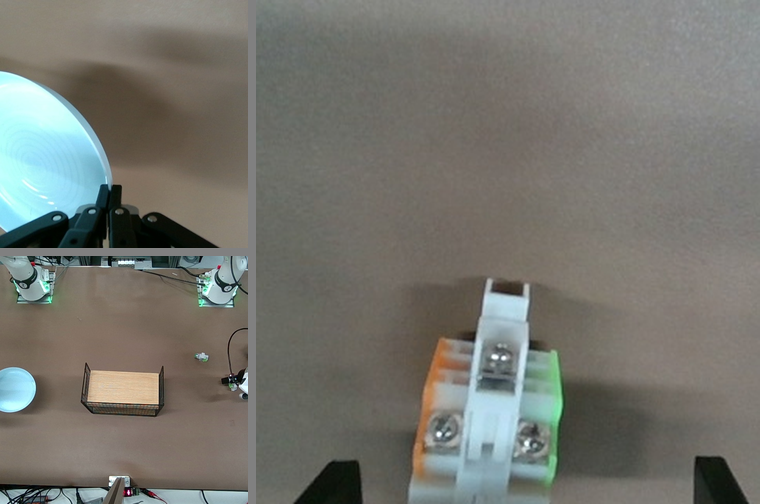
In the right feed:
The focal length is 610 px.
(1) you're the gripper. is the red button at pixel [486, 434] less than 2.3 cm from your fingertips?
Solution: Nope.
